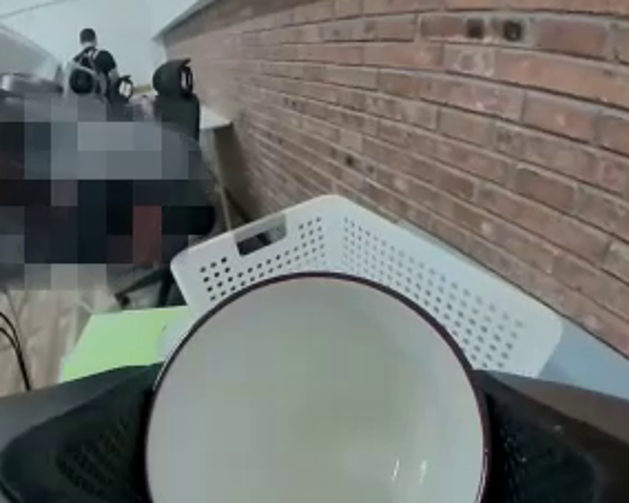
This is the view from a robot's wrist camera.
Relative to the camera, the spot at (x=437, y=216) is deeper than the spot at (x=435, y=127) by 9.3 cm.
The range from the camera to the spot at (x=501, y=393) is 7.0 cm.
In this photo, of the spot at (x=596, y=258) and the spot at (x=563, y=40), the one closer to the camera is the spot at (x=563, y=40).
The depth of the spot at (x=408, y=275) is 40.3 cm.
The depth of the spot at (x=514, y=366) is 30.9 cm.
